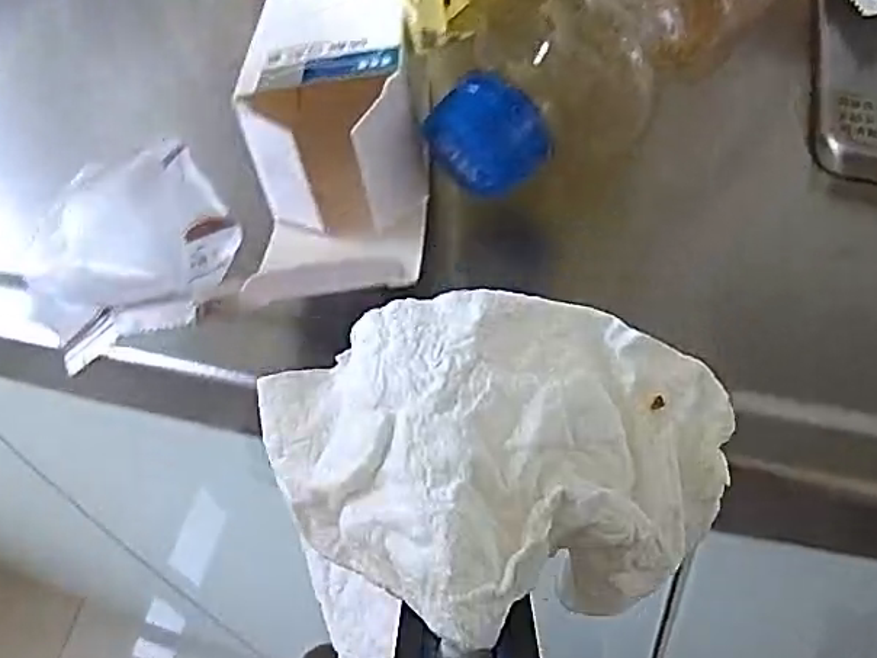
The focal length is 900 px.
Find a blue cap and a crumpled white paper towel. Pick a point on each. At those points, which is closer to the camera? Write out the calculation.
Blue cap: at (488, 135), depth ≈ 21.5 cm
Crumpled white paper towel: at (500, 455), depth ≈ 11.0 cm
Comparison: 11.0 < 21.5
Answer: crumpled white paper towel
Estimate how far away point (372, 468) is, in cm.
11.4
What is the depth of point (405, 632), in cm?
10.6
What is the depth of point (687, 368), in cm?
12.0
